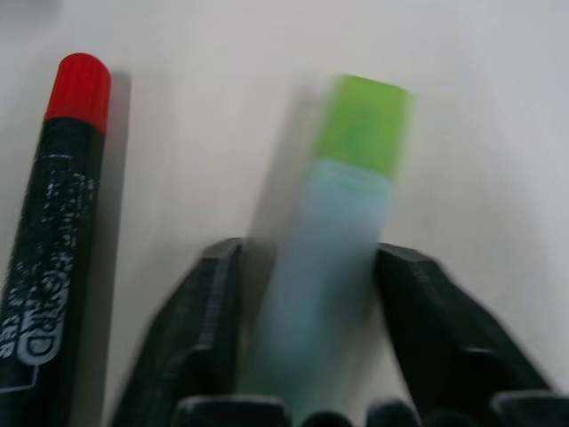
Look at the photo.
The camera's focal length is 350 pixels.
Input: Estimate how far the spot at pixel (319, 340) lies from the spot at pixel (268, 277) in the physical scene. Use m.
Output: Roughly 0.024 m
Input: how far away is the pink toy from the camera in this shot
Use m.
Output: No pink toy in view, so I can't say.
Input: Estimate depth: the spot at pixel (171, 313). Use m.
Output: Roughly 0.070 m
Input: How do the highlighter and the spot at pixel (332, 114) compare, which is closer to the camera?
Output: The highlighter
